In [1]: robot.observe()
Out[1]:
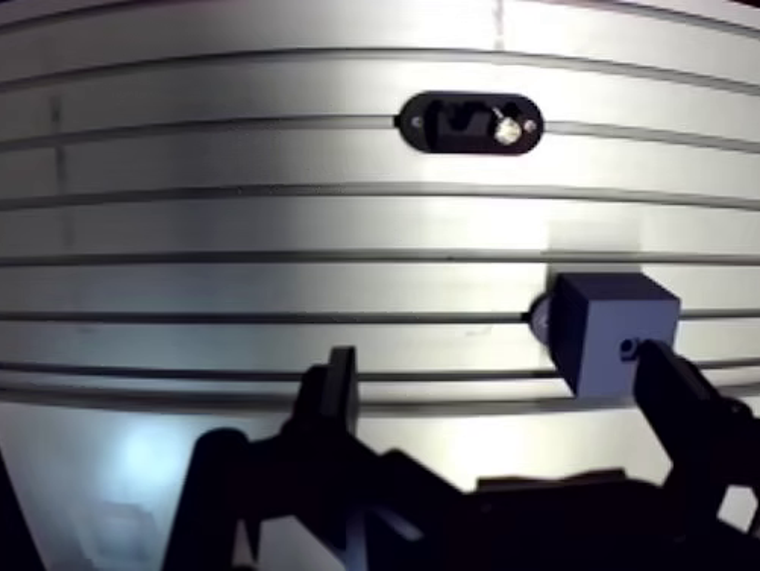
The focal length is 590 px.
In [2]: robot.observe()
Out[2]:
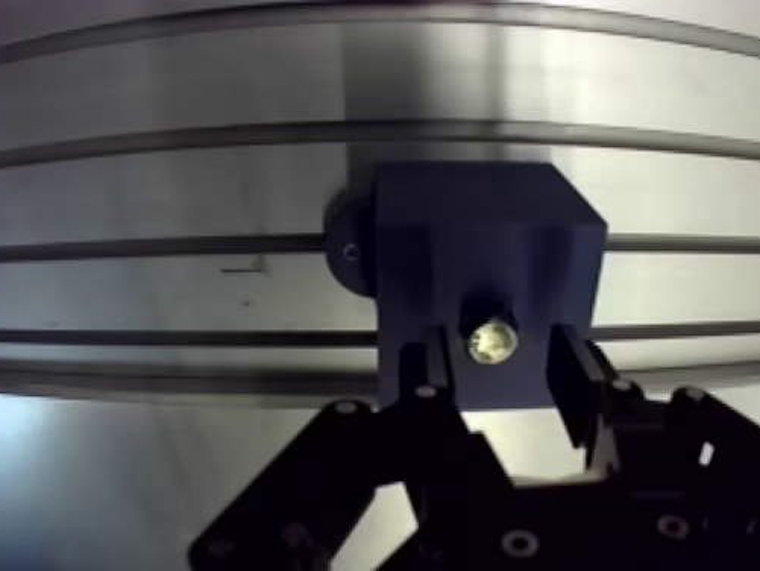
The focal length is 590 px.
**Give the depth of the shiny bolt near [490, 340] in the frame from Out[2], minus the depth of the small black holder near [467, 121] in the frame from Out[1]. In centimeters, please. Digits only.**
-21

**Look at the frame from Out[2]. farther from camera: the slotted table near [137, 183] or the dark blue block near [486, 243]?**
slotted table

